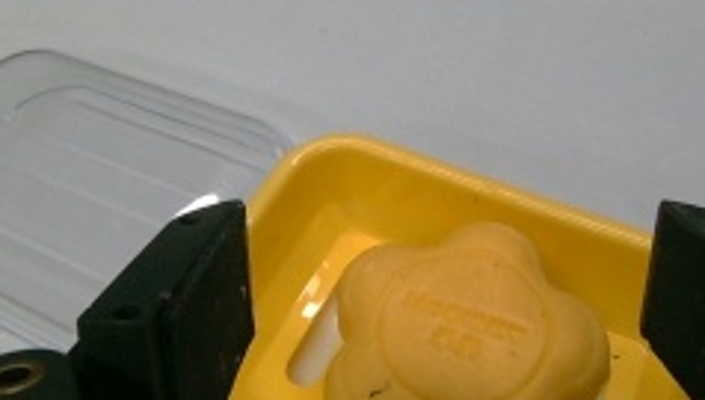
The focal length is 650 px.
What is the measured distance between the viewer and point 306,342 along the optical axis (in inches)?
7.17

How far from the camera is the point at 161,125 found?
0.824 ft

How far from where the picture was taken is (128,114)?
0.842 feet

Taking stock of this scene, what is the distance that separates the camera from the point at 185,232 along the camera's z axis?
0.089m

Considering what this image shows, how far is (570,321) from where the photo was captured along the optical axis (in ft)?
0.450

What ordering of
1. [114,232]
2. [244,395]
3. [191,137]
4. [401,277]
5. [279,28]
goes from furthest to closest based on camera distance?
[279,28], [191,137], [114,232], [244,395], [401,277]

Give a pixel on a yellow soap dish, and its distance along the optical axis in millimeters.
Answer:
(419, 170), 179 millimeters

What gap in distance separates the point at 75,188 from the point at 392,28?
138mm

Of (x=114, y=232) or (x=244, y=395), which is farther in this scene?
(x=114, y=232)

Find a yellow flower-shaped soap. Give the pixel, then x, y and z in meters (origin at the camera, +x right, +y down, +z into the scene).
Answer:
(463,348), at (0.024, 0.032, 0.135)

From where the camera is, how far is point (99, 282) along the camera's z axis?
21.1 centimetres

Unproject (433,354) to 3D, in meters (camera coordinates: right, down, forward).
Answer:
(0.017, 0.033, 0.135)

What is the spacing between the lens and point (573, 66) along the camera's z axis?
24.6cm

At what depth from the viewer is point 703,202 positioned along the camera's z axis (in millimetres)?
204

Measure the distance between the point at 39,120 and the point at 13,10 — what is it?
79mm

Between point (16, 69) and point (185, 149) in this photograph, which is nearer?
point (185, 149)

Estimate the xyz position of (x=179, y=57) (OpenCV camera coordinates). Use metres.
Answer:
(-0.071, -0.059, 0.274)

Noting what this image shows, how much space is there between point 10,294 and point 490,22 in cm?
20.5
